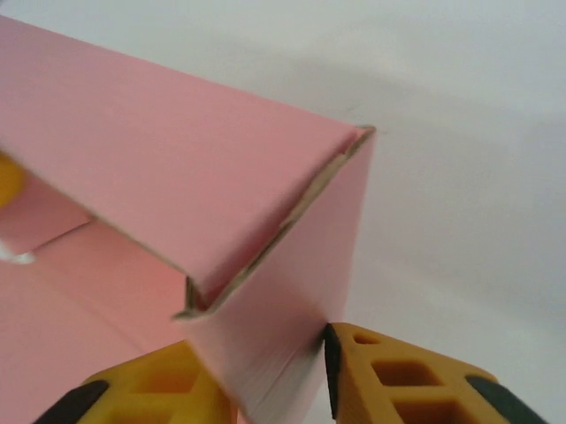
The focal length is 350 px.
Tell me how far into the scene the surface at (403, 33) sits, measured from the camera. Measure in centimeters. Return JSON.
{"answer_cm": 33.3}

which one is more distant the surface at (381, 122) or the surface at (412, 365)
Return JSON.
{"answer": "surface at (381, 122)"}

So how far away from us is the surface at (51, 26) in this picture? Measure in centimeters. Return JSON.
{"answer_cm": 42.1}

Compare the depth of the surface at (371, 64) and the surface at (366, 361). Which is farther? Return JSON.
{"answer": "surface at (371, 64)"}

